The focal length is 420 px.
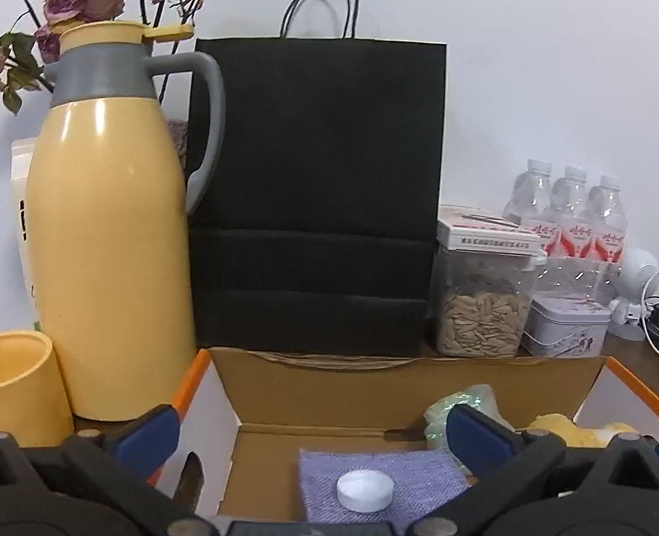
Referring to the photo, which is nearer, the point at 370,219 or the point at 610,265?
the point at 370,219

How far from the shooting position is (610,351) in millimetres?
469

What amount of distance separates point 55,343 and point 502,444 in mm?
310

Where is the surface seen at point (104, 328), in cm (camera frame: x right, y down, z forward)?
(-16.4, 4.1, 27.3)

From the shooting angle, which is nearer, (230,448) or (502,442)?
(502,442)

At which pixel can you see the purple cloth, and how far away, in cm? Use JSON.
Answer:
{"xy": [420, 480], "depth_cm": 21.4}

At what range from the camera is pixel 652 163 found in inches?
20.00

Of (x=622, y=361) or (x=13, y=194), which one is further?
(x=622, y=361)

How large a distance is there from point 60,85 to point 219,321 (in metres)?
0.286

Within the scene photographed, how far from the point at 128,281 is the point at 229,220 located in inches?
6.06

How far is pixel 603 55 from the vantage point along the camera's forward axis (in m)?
0.464

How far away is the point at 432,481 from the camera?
21.4 centimetres

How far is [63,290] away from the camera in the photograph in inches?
10.26

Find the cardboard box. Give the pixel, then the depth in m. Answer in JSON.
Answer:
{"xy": [396, 387], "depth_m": 0.293}

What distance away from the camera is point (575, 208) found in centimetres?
49.2

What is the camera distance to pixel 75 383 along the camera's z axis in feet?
0.903

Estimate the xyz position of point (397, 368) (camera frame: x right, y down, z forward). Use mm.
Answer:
(48, 70, 288)

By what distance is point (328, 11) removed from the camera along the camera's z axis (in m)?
0.453

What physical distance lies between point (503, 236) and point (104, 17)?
16.38 inches
